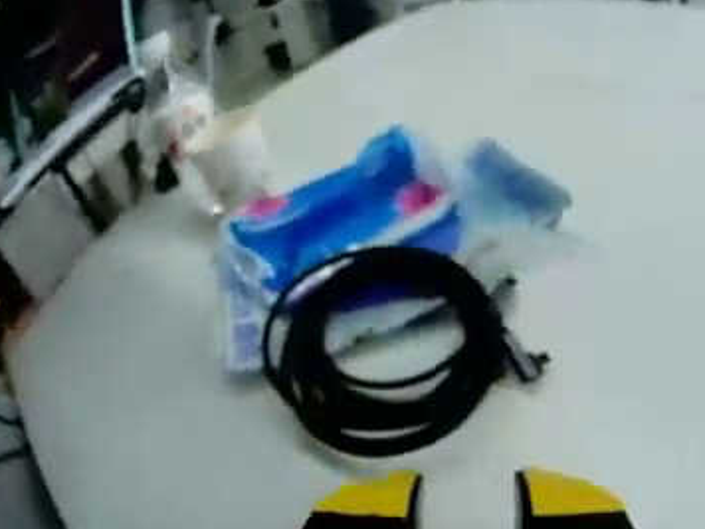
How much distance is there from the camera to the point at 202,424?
0.691 feet

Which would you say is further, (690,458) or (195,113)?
(195,113)

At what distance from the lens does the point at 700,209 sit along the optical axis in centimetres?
18.7

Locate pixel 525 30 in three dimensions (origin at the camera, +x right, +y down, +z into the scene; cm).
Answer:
(25.3, -38.1, 55.5)

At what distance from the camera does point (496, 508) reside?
0.13 m

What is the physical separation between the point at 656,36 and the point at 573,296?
532 millimetres

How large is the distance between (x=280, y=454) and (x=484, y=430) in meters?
0.09

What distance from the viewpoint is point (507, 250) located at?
0.665 ft

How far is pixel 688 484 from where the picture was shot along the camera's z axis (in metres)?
0.10

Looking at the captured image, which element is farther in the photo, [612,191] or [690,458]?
[612,191]

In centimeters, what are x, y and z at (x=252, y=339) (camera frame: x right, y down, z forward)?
(-5.5, 3.9, 22.1)

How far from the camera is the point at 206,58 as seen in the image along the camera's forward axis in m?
1.26

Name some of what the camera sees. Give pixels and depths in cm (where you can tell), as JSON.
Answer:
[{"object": "cable", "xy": [387, 345]}, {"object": "blue packets", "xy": [347, 216], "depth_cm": 25.7}]

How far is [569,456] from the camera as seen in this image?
131mm

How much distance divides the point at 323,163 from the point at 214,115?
0.365ft

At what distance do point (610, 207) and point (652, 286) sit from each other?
0.07 meters

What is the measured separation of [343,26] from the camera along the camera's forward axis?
124.11 inches
